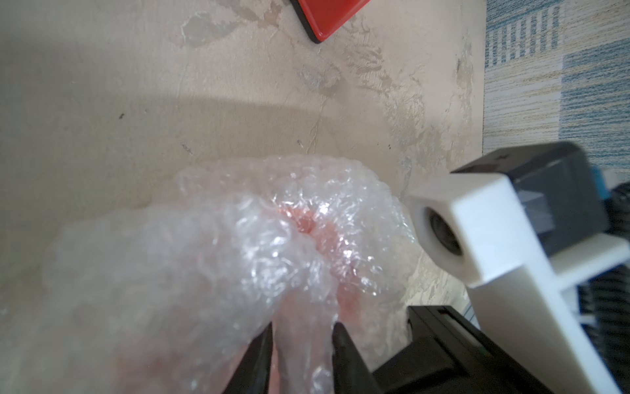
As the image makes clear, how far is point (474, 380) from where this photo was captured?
0.083 metres

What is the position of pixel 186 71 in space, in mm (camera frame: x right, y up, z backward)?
(-60, 57, -112)

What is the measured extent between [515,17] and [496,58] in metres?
0.067

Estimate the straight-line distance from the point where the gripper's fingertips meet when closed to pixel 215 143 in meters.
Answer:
0.095

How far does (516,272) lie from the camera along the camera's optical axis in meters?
0.069

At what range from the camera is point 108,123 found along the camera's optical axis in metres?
0.096

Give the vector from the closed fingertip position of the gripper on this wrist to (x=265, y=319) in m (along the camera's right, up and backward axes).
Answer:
(-0.016, 0.003, 0.009)

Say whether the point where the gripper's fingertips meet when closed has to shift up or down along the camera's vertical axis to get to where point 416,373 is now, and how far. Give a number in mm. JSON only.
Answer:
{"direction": "down", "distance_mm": 19}

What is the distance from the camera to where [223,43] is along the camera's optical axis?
12.2 cm

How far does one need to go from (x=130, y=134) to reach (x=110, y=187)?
0.024 metres

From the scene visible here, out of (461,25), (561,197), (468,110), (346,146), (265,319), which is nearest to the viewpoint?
(561,197)

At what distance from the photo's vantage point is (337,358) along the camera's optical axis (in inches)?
2.92

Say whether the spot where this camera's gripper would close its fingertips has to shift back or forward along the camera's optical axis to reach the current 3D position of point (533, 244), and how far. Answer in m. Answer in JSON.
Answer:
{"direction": "back", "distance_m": 0.030}

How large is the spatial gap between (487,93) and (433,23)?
305 millimetres

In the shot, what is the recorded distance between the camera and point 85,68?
0.295 ft

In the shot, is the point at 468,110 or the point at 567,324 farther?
the point at 468,110

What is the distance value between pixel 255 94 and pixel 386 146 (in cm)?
14.8

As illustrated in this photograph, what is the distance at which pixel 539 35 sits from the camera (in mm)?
408

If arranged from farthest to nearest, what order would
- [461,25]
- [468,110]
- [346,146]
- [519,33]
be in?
[519,33], [468,110], [461,25], [346,146]

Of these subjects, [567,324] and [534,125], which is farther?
[534,125]

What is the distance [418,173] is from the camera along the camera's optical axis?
28.1 cm

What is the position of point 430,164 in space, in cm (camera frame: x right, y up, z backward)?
(17.0, 3.4, -30.0)

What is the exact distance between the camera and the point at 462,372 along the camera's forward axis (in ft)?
0.290

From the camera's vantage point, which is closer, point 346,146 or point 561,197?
point 561,197

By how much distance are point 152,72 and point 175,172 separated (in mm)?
45

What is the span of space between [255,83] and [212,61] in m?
0.025

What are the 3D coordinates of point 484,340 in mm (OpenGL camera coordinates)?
(81, -63, -99)
